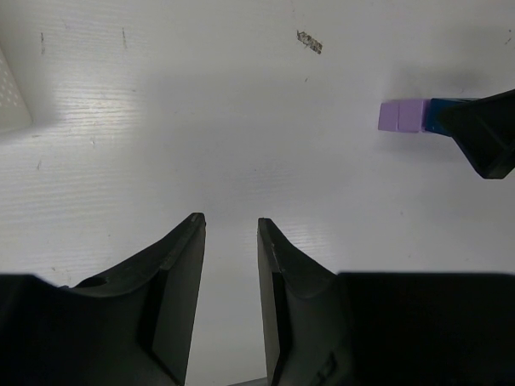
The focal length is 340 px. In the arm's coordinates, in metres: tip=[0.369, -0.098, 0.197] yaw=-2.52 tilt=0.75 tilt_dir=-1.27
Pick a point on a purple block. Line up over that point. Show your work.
Purple block: at (389, 113)
Going straight down, the gripper lands at: (183, 169)
Offset right in the picture ≈ 0.215 m
Offset up in the picture ≈ 0.055 m
Picture right, in the arm's axes = (cos(yaw), sin(yaw)) = (cos(-2.52), sin(-2.52)) = (-0.813, -0.582)
Picture up, in the arm's axes = (-sin(yaw), cos(yaw)) = (0.582, -0.813)
Move = offset right * picture right + offset up * picture up = 0.215 * (-0.813, -0.582) + 0.055 * (0.582, -0.813) = (-0.143, -0.170) m
Goal = tip + move = (0.369, -0.098) + (-0.143, -0.170) = (0.226, -0.268) m
Length of the move = sqrt((-0.143)^2 + (-0.170)^2) = 0.222 m
Lined up before moving (within 0.02 m)? 0.222 >= 0.02, so no
